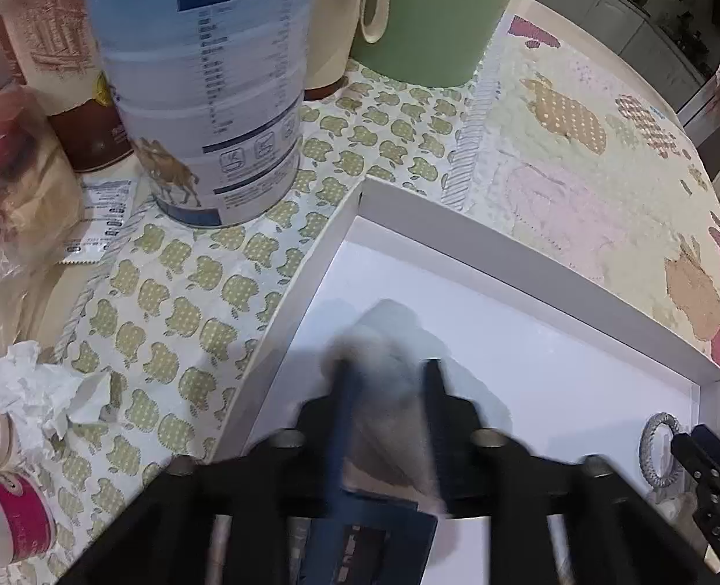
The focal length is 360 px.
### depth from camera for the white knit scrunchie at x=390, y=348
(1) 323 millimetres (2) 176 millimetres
2

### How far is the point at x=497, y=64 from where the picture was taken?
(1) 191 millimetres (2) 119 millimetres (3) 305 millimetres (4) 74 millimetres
3

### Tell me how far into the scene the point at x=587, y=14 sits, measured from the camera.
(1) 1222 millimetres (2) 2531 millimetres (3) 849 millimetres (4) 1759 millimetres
4

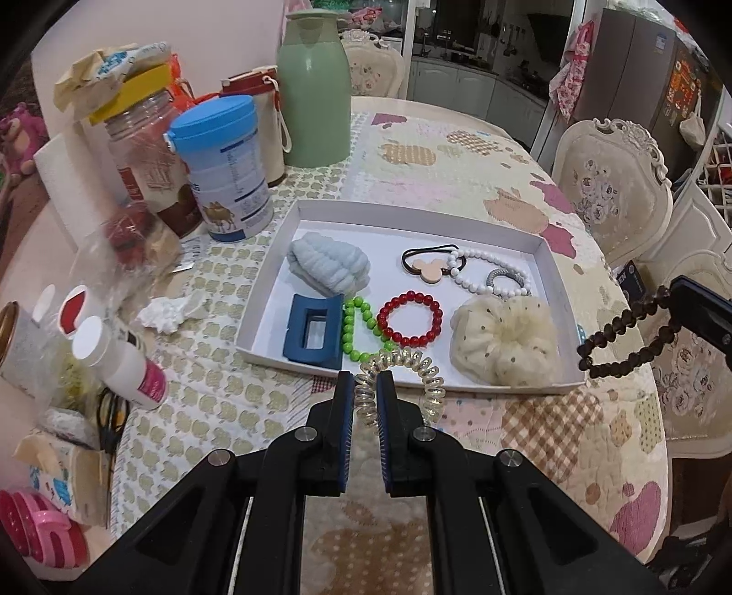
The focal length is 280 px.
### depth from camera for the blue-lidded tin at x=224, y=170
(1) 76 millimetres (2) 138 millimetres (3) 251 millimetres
3

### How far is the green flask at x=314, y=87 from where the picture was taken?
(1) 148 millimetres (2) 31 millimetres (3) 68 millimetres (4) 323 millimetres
4

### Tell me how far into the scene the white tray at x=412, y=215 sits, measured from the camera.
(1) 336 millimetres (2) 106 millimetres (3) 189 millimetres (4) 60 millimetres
1

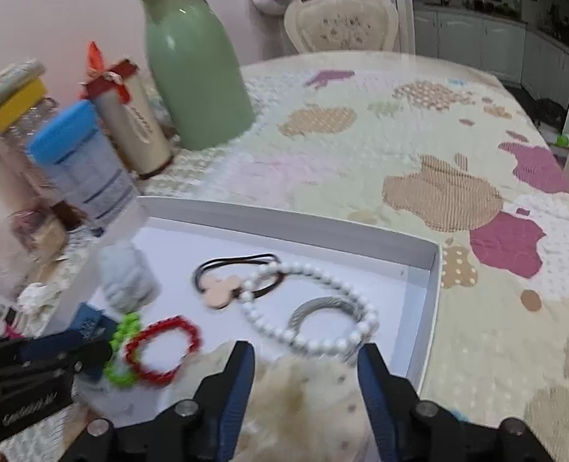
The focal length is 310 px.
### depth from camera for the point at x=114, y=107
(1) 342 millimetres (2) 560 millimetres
1

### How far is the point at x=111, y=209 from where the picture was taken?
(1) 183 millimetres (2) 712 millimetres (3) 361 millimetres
3

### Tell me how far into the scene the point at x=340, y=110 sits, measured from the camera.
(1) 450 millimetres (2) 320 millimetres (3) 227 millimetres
1

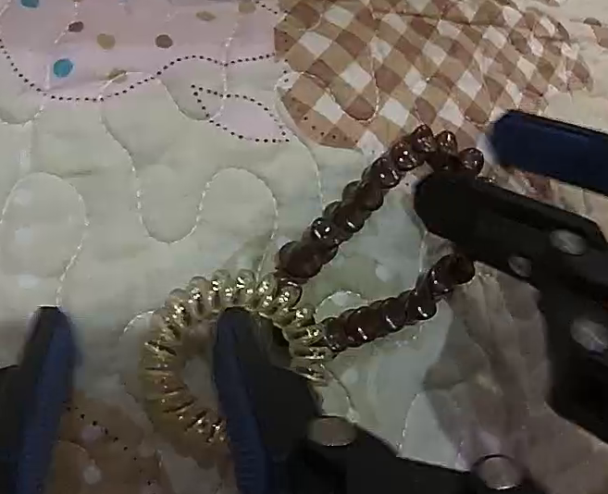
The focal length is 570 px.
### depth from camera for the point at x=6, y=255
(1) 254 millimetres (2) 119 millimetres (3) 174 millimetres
2

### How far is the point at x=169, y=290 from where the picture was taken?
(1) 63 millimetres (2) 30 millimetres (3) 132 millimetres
3

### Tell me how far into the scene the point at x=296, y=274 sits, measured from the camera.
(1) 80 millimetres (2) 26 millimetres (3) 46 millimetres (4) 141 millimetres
4

